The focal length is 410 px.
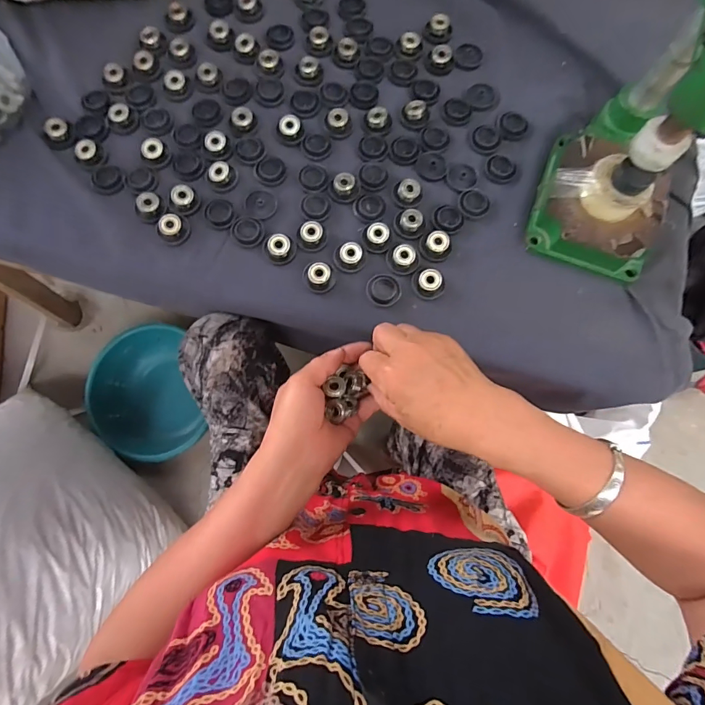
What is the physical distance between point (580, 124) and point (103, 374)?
2.833ft

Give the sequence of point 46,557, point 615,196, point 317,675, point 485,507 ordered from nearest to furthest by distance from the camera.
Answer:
point 317,675
point 615,196
point 485,507
point 46,557

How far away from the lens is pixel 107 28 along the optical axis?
0.500m

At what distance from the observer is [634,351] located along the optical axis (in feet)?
1.361

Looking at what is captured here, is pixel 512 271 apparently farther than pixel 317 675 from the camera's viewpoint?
Yes

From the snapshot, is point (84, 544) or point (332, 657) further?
point (84, 544)

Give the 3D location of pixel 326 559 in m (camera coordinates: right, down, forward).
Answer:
(-0.020, 0.160, 0.302)

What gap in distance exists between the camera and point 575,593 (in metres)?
0.722

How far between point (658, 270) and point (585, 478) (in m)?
0.279

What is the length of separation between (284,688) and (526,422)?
0.220 meters

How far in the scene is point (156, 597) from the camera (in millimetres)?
295

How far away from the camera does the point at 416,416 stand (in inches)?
11.85

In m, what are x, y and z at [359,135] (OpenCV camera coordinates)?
(0.006, -0.233, 0.475)

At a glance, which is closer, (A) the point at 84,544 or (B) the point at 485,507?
(B) the point at 485,507

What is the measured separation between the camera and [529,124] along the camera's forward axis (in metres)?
0.490

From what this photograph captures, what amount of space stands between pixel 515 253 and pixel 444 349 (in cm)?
18.9

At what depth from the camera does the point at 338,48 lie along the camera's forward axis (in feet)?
1.649

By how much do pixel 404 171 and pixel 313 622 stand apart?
428 mm

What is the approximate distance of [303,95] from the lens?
1.605 ft

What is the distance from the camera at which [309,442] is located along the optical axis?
0.325 m

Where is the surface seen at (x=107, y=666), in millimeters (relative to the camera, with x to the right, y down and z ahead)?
(-175, 225, 267)

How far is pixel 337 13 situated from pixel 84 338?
30.94 inches

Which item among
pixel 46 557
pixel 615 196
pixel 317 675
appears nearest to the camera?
pixel 317 675
